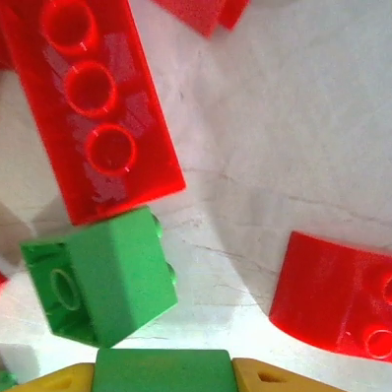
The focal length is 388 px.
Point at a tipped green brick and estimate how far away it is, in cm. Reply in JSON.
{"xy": [108, 285], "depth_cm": 10.3}
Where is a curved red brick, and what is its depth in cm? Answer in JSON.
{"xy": [369, 309], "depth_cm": 11.0}
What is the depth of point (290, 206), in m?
0.12
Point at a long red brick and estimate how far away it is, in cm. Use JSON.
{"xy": [95, 98], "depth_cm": 9.9}
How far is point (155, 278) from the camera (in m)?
0.11
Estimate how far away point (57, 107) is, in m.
0.10
